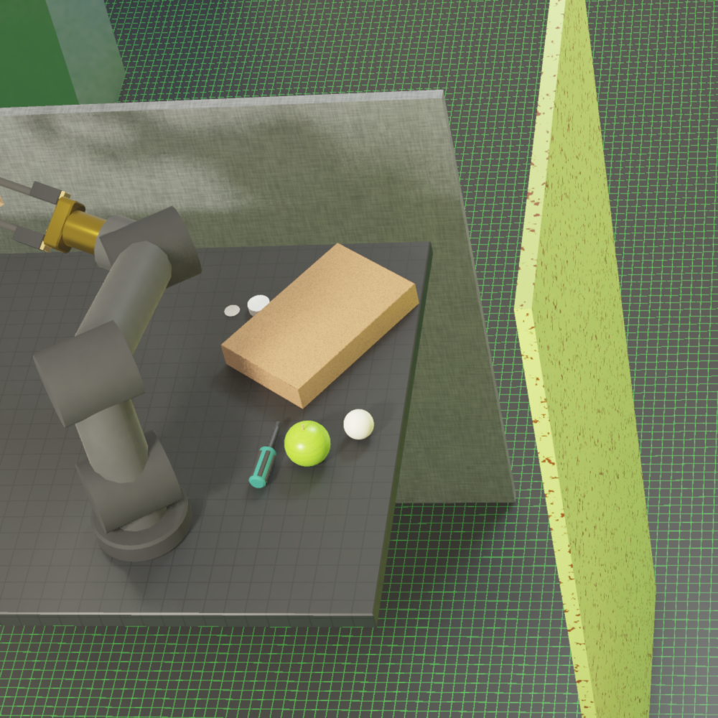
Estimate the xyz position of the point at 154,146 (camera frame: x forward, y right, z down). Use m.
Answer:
(3.925, -0.333, -0.347)

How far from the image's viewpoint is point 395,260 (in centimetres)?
368.8

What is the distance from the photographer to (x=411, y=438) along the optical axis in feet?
14.37

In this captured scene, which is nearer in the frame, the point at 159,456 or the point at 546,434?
the point at 546,434

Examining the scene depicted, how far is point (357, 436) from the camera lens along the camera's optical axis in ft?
11.23

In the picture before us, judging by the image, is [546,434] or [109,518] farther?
[109,518]

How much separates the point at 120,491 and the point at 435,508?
51.54 inches

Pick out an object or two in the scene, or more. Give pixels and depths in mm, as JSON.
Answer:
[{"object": "ball", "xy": [358, 424], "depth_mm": 3416}, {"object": "coin", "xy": [232, 311], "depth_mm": 3667}]

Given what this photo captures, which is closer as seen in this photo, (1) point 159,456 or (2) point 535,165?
(2) point 535,165

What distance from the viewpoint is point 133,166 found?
396.4 centimetres

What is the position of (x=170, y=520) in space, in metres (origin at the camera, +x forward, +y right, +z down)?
(3.353, -0.262, 0.224)

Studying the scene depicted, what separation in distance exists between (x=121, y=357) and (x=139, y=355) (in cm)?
47.7

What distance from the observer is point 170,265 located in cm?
344.9

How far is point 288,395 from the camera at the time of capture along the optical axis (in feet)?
11.52

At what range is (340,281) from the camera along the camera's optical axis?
361.5 centimetres

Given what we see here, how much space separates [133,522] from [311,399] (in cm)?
34.4

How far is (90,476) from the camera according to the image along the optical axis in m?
3.28

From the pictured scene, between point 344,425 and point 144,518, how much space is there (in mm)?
319
